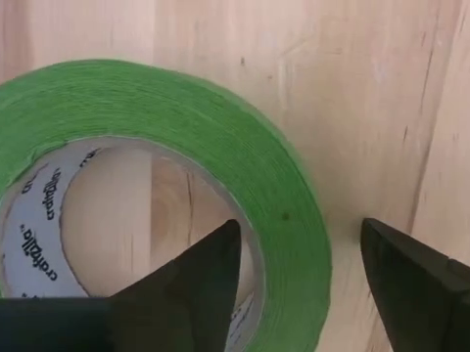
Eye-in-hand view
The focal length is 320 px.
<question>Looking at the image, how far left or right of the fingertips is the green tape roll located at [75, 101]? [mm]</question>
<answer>left: 61 mm</answer>
